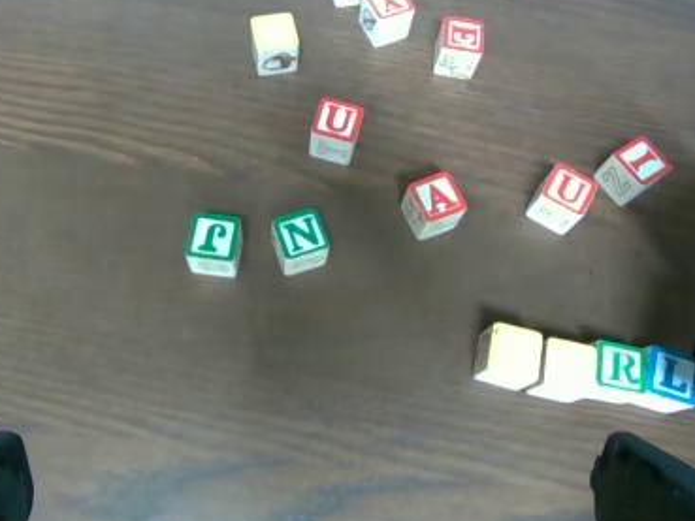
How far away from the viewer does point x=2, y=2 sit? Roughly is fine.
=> Approx. 45cm
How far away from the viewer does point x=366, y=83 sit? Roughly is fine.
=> Approx. 46cm
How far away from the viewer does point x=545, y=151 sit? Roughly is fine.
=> Approx. 45cm
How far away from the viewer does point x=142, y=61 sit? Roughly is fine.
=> Approx. 44cm
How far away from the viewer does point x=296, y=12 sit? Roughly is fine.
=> Approx. 48cm
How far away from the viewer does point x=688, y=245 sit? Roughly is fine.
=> Approx. 44cm
